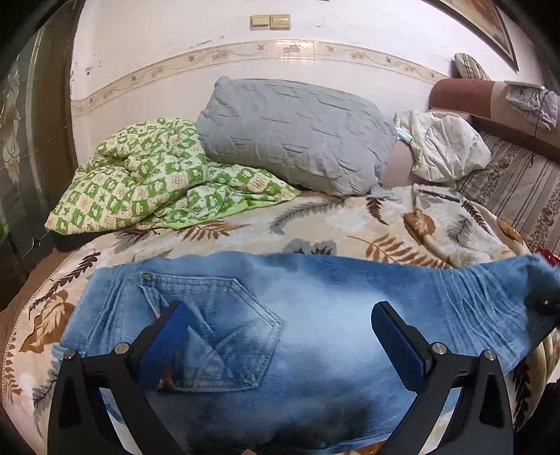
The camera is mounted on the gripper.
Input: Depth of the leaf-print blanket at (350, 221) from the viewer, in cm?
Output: 42.5 cm
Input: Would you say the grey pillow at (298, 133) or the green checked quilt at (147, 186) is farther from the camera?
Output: The grey pillow
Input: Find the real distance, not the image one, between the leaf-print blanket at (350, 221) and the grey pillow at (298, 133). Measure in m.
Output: 0.257 m
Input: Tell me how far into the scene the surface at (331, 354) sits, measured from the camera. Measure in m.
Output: 0.162 m
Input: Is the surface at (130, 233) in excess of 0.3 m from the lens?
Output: Yes
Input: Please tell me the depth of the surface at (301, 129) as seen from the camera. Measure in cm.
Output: 49.3 cm
